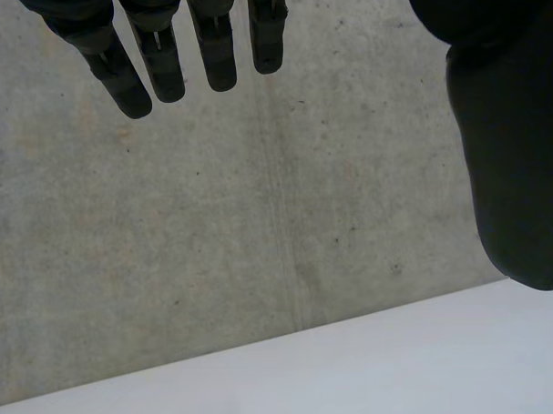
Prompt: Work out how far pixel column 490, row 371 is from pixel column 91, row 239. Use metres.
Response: As the crow flies, pixel column 490, row 371 to pixel column 91, row 239 is 0.60 meters.

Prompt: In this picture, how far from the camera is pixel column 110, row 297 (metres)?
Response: The estimated depth of pixel column 110, row 297 from the camera is 0.60 meters.

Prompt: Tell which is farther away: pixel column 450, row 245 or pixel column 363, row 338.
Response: Between pixel column 363, row 338 and pixel column 450, row 245, the one that lies farther from the camera is pixel column 450, row 245.

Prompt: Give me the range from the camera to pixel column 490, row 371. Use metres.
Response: The depth of pixel column 490, row 371 is 0.41 meters.

